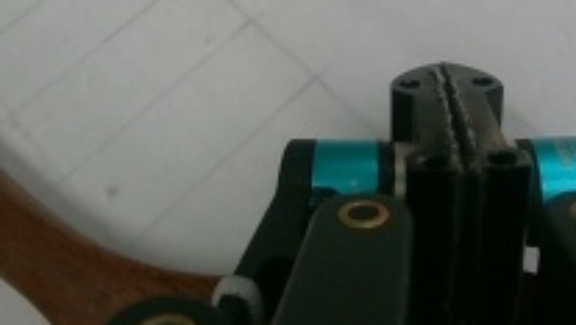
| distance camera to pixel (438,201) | 0.072 meters |
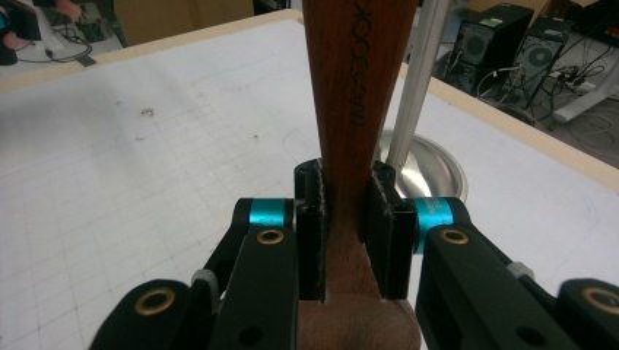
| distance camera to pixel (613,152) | 1.312 meters |
